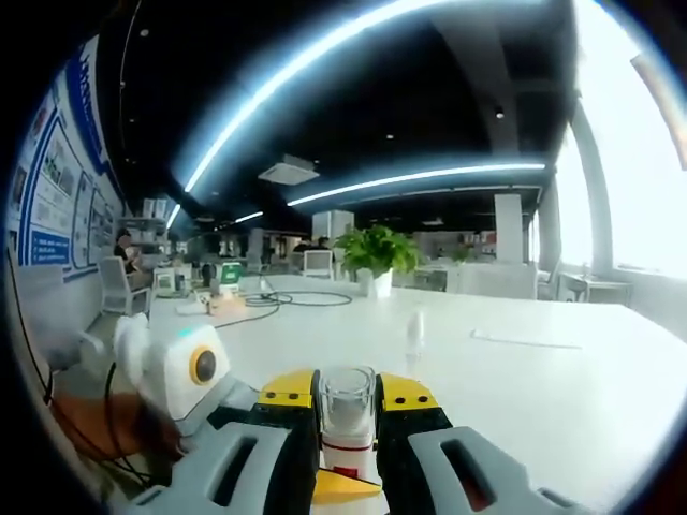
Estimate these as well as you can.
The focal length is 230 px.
Seen from the camera, of pixel (x=335, y=117) and pixel (x=483, y=365) the further one is pixel (x=335, y=117).
Checking pixel (x=315, y=211) against pixel (x=446, y=164), the one with less depth is pixel (x=446, y=164).
Pixel (x=380, y=131) is at a depth of 269 centimeters.
